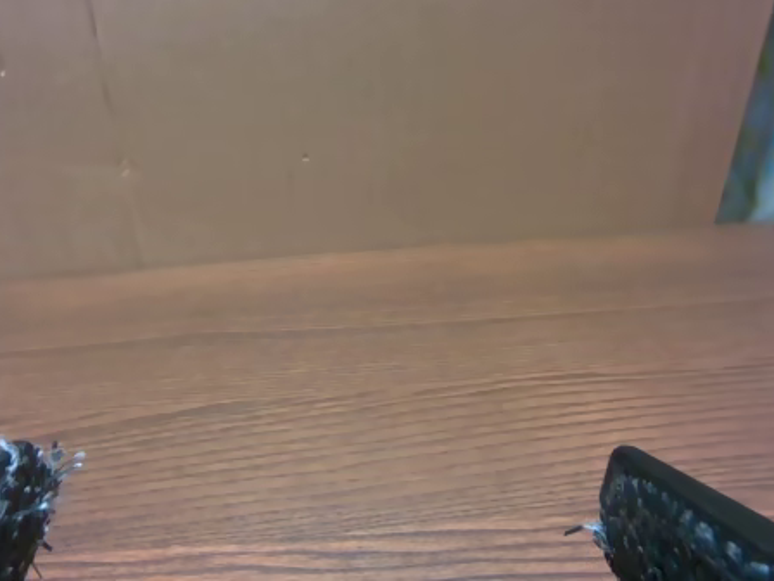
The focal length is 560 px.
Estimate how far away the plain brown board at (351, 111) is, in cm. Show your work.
Actual span ≈ 65.9 cm
Edges: (120, 111), (742, 111)
Span in pixels = 742 - 120 = 622 px
Depth = focal length × actual span / span in pixels = 560 × 65.9 / 622 = 59.3 cm
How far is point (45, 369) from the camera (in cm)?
46.3
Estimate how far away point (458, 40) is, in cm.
55.5
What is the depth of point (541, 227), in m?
0.644
